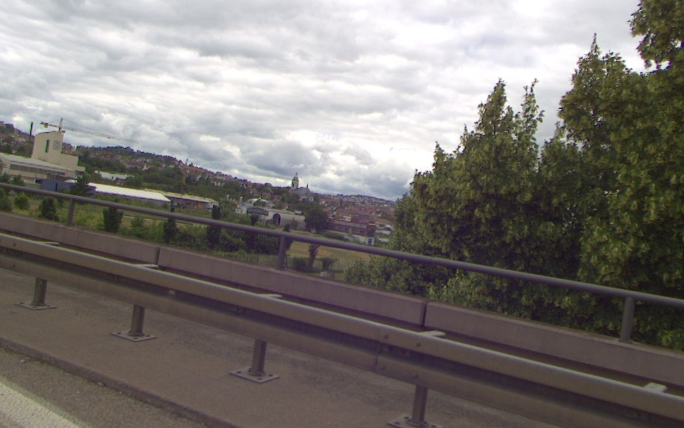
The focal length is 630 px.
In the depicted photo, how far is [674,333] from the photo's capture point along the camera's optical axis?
7.35m

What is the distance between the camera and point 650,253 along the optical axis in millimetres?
7307

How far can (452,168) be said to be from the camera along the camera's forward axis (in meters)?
9.09

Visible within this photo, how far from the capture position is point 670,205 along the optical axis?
714cm

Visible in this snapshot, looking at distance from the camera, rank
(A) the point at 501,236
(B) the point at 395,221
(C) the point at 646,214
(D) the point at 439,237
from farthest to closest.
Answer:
(B) the point at 395,221 → (D) the point at 439,237 → (A) the point at 501,236 → (C) the point at 646,214

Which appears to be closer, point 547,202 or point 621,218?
point 621,218

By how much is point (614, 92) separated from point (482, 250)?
2.65 meters

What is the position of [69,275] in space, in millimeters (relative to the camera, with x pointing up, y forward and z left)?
(-502, 5379, 2329)

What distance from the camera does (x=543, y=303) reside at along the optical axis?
8.35 m

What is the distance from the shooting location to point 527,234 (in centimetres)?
797

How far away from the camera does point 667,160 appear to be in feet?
24.2

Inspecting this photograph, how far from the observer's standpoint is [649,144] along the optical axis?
8033 mm

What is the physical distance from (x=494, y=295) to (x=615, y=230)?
68.4 inches

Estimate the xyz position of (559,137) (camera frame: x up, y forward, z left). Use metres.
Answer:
(1.12, 9.56, -3.29)

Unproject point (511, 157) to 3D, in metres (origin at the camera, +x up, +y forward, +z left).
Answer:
(0.74, 8.55, -2.30)

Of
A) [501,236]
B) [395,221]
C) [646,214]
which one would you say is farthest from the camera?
[395,221]

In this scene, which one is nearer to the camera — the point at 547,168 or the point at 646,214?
the point at 646,214

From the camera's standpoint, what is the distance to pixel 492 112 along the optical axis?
8.35 m

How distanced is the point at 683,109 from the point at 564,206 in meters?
1.79

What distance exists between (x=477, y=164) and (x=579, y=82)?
1.77m

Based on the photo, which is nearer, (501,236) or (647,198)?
(647,198)

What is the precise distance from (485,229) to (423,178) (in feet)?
3.91

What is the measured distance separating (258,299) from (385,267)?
1429 centimetres
